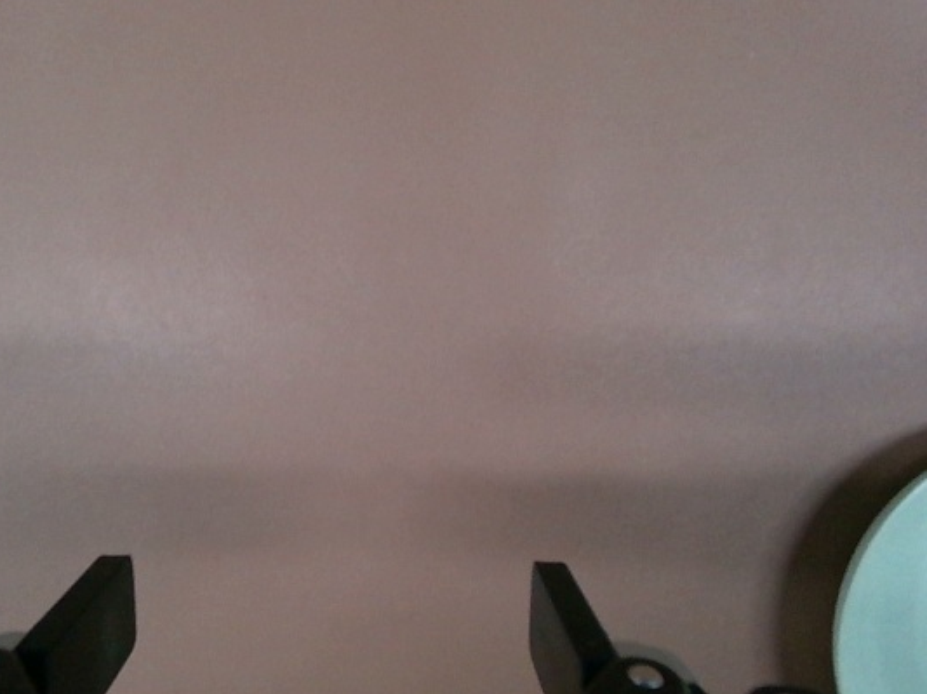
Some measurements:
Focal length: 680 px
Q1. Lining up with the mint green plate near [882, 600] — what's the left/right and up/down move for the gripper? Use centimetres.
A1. right: 23.2 centimetres / down: 6.3 centimetres

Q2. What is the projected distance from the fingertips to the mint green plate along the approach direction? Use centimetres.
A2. approx. 12.4 centimetres

